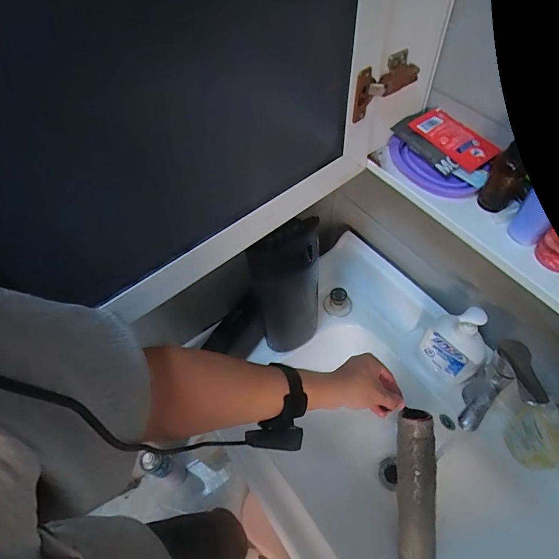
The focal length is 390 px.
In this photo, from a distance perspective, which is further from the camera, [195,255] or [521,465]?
[521,465]

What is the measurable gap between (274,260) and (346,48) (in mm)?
261

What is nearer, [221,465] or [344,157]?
[344,157]

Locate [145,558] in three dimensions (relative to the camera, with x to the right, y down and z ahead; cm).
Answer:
(-14.5, 30.2, 42.1)

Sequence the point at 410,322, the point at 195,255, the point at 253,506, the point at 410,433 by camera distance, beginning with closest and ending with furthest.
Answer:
the point at 195,255, the point at 410,433, the point at 410,322, the point at 253,506

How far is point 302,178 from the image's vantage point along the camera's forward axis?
46.3 cm

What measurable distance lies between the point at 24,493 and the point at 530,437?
65.1cm

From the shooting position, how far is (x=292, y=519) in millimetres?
646

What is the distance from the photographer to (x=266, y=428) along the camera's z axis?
493 millimetres

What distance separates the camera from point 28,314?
0.766ft

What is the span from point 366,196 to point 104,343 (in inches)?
20.27

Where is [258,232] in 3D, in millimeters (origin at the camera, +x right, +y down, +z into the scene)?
(-25, -57, 466)

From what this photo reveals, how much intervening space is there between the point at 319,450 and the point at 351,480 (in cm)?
8.1

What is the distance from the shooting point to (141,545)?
424 mm

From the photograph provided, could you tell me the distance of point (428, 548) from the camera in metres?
0.607

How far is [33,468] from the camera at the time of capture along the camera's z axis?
0.548ft

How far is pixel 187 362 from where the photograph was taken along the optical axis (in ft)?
1.251

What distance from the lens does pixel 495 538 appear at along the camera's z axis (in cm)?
62.7

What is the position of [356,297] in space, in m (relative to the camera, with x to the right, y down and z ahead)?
(0.160, 0.037, 0.806)

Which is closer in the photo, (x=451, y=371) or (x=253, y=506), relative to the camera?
(x=451, y=371)

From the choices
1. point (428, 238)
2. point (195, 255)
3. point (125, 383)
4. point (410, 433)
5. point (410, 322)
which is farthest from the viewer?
point (410, 322)

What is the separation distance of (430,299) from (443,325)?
83 mm

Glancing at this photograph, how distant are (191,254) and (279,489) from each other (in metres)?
0.475
